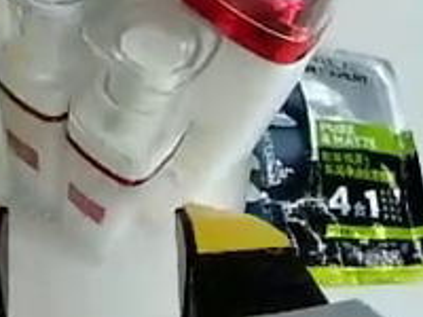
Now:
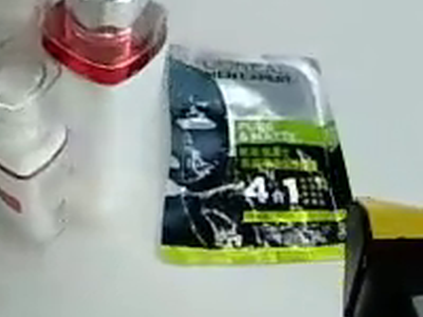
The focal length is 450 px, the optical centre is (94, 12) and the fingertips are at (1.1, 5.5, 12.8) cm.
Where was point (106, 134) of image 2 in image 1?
[235, 126]
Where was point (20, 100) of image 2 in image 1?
[164, 76]
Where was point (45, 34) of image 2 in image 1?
out of view
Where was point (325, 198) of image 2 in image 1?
[403, 214]
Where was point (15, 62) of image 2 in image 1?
[151, 20]
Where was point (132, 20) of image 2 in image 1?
out of view
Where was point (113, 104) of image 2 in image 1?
[264, 89]
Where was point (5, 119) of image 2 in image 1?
[129, 101]
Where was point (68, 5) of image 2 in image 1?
out of view
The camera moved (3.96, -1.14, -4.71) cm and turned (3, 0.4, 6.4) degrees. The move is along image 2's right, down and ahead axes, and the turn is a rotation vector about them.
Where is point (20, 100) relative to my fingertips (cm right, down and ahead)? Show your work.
Match in image 1: (164, 76)
Lens distortion: small
With the camera's turn undone = (164, 76) rotated by (-3, -0.4, -6.4) degrees = (169, 92)
Parallax in x = 169 - 20 = 149 px
Pixels from centre = 169 - 94 = 75 px
Depth = (focal length × move right - pixels from centre × move ahead) / parallax = (450 × 3.96 - 75 × (-4.71)) / 149 = (1782 - (-353.25)) / 149 = 2135.25 / 149 = 14.3 cm
Right of the camera = (x - centre x) × depth / focal length = (20 - 94) × 14.3 / 450 = -2.4 cm
Down from the camera = (y - centre y) × depth / focal length = (100 - 12) × 14.3 / 450 = 2.8 cm
Offset = (right, down, depth) - fingertips = (-2.4, 2.8, 14.3) - (1.1, 5.5, 12.8) = (-3.5, -2.7, 1.5) cm
Would closing now pinch that exact spot? no
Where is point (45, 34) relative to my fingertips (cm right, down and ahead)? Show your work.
Match in image 1: out of view, so can't triangulate
Depth ≈ 15.3 cm
Right of the camera = (x - centre x) × depth / focal length = (45 - 94) × 15.3 / 450 = -1.7 cm
Down from the camera = (y - centre y) × depth / focal length = (34 - 12) × 15.3 / 450 = 0.7 cm
Offset = (right, down, depth) - fingertips = (-1.7, 0.7, 15.3) - (1.1, 5.5, 12.8) = (-2.8, -4.8, 2.5) cm
Would closing now pinch that exact spot? no
